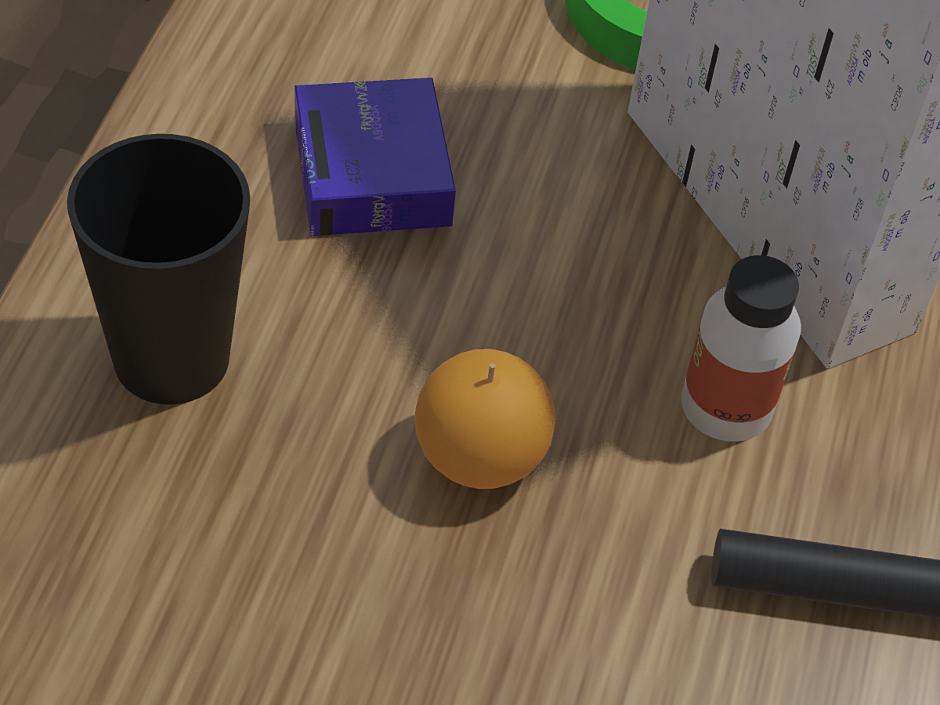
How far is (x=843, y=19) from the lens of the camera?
80.2cm

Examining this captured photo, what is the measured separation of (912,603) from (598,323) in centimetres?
20.1

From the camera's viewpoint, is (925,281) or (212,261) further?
(925,281)

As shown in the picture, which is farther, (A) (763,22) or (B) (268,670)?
(A) (763,22)

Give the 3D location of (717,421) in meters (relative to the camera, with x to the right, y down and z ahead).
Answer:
(0.112, 0.031, 0.872)

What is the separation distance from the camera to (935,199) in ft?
2.746

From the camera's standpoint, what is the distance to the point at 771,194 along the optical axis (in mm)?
902

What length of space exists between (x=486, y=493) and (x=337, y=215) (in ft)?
0.538

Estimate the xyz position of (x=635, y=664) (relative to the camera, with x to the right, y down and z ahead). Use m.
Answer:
(0.069, 0.130, 0.808)

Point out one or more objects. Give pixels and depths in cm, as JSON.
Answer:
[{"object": "cup", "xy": [158, 223], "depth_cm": 85.7}, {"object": "bottle", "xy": [743, 351], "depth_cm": 83.2}]

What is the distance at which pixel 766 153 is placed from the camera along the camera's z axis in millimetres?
894

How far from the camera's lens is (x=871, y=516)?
33.95 inches

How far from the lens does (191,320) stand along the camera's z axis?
81.7 cm

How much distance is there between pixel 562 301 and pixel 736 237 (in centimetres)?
9.4

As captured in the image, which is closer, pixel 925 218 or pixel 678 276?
pixel 925 218

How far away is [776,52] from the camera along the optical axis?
857 millimetres

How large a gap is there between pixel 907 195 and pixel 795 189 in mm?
71

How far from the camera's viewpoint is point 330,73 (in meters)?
1.007
